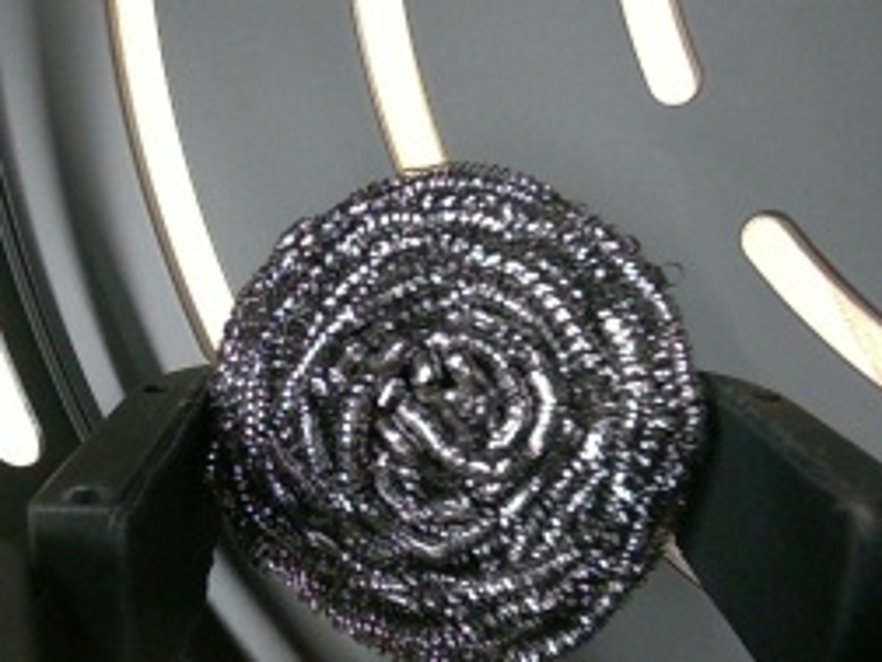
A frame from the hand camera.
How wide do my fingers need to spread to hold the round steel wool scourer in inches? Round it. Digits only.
2
